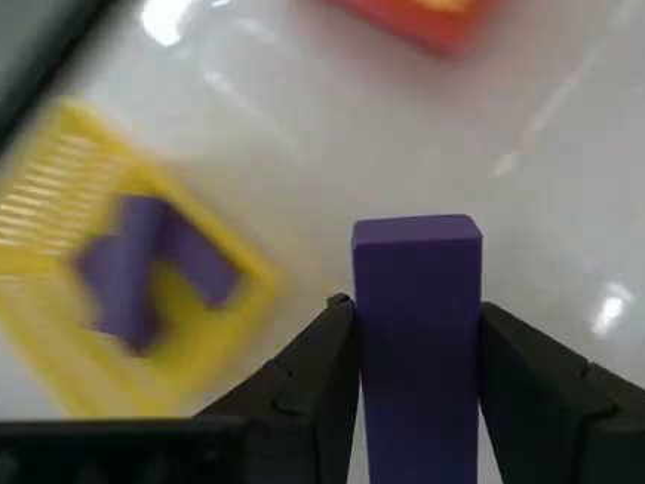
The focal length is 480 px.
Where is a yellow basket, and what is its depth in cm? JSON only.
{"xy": [36, 218], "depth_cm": 28.0}
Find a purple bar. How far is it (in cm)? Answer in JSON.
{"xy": [415, 321], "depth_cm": 9.1}
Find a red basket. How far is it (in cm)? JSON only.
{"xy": [411, 6], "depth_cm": 23.0}
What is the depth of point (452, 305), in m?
0.09
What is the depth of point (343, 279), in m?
0.26
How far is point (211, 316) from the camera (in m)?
0.27
